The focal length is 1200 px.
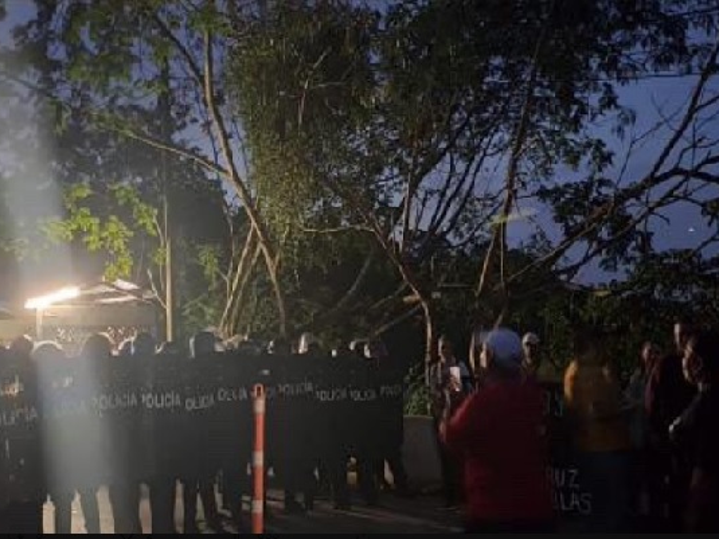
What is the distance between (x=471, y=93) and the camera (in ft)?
53.5

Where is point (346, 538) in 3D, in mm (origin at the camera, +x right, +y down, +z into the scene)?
(-114, 2282, 10179)

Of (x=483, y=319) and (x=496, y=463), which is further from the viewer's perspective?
(x=483, y=319)

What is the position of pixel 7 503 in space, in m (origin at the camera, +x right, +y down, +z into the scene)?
(-2.63, 1.74, 8.93)

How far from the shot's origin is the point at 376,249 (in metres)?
19.1

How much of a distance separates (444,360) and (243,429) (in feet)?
8.22

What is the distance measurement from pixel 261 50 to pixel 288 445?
19.7 feet

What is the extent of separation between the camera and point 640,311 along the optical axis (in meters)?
17.0

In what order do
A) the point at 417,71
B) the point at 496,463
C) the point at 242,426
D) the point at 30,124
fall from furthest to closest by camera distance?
the point at 30,124 → the point at 417,71 → the point at 242,426 → the point at 496,463

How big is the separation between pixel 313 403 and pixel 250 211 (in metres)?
4.68

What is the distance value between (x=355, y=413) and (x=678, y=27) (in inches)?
276

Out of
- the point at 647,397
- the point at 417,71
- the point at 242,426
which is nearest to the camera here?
the point at 647,397

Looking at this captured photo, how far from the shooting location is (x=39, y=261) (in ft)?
64.6

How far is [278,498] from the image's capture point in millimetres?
13175

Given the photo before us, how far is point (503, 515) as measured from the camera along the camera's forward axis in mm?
5589

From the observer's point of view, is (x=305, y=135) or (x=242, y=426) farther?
(x=305, y=135)

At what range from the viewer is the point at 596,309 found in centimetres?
1724

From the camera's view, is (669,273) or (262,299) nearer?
(669,273)

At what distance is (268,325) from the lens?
19.9 m

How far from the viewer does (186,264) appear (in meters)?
23.3

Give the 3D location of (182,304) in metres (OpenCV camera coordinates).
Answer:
(-3.34, 0.66, 22.53)

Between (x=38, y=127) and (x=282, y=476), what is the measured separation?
873 centimetres

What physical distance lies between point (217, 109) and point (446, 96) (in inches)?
131
